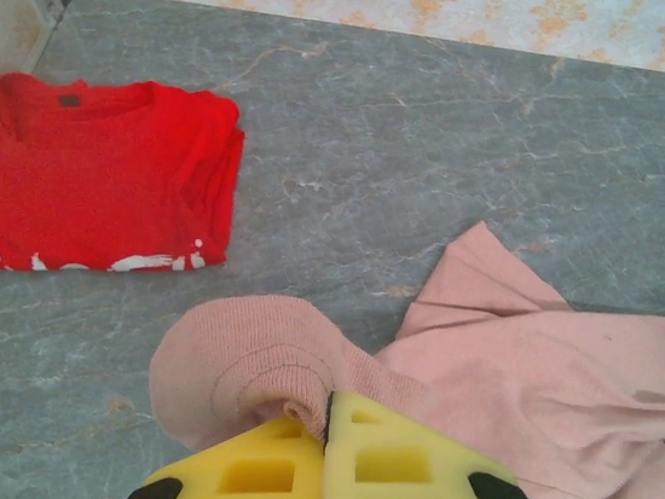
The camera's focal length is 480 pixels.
### Along the viewing direction, how far away is the point at [410, 193] in centimeters?
45 centimetres

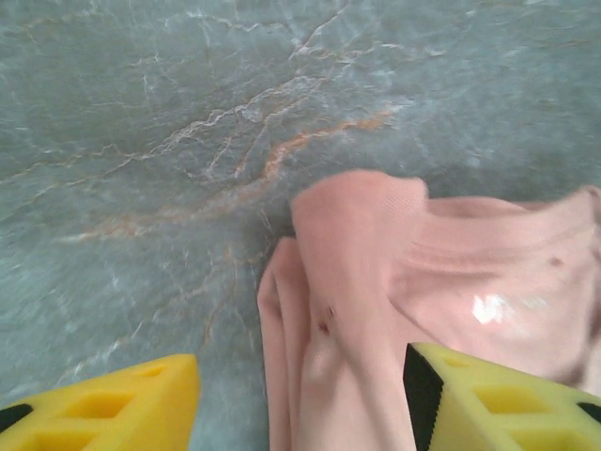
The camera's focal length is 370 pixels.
### Along the viewing direction, how far away is the point at [53, 376] in centimeters?
15 centimetres

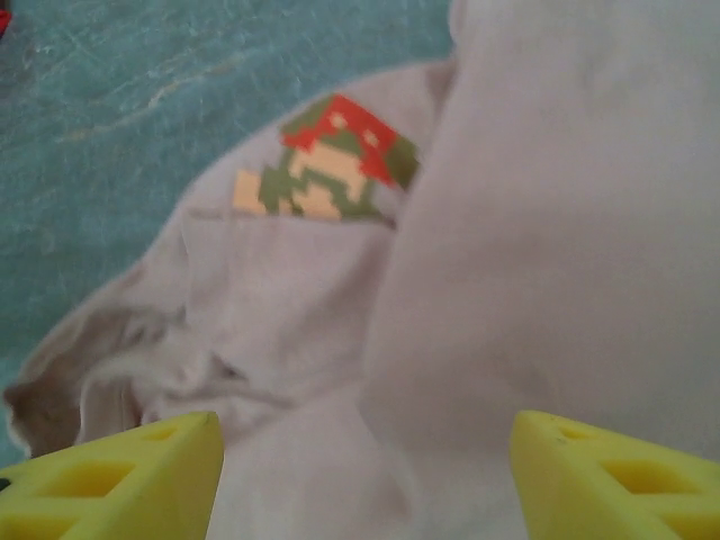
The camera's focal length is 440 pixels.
### Along the viewing direction, how far away is the point at [403, 82] in centimeters?
26 centimetres

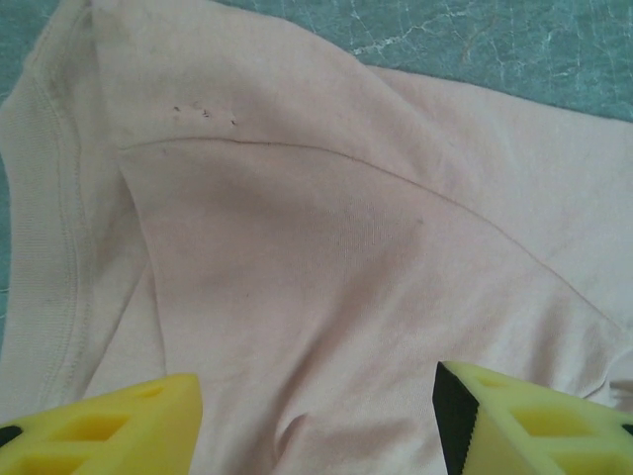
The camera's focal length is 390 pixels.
### Along the viewing direction, how far away is the point at [448, 103] in centimeters?
18 centimetres

